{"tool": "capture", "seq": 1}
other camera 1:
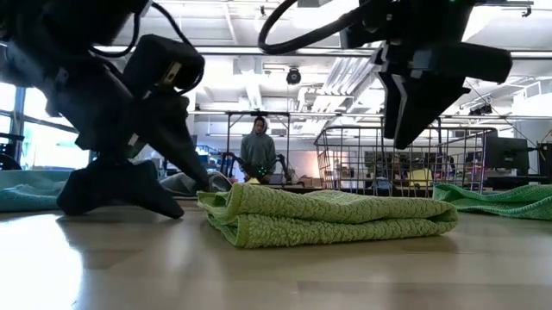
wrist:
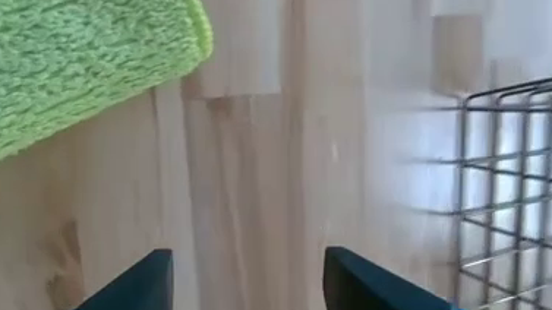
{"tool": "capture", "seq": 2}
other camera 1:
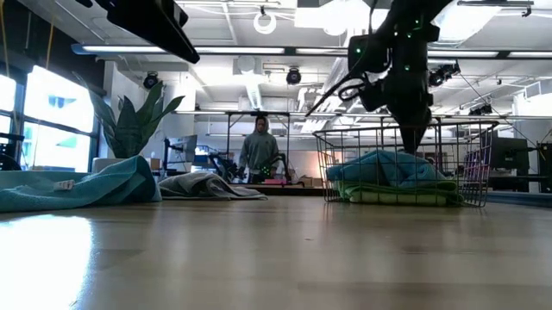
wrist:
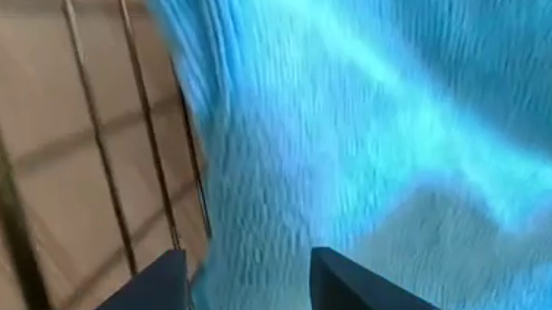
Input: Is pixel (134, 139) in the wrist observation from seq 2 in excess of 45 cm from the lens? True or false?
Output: False
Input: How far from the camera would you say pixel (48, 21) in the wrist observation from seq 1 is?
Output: It's roughly 13.6 cm from the lens.
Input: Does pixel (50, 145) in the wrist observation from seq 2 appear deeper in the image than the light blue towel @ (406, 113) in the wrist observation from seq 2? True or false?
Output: True
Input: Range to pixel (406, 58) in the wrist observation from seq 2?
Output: Close to 17.0 cm.
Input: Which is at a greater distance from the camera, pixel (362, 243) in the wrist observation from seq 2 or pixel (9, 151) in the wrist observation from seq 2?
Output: Pixel (9, 151) in the wrist observation from seq 2, I'd say.
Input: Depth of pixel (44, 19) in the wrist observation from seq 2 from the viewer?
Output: 18.7 cm, roughly.
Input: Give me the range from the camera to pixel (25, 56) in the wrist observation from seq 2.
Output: 18.9 cm or so.
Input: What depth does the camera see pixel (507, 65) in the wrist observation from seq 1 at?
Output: It's about 27.9 cm away.
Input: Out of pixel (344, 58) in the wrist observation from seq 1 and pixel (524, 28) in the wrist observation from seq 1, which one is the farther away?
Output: The farther one is pixel (524, 28) in the wrist observation from seq 1.
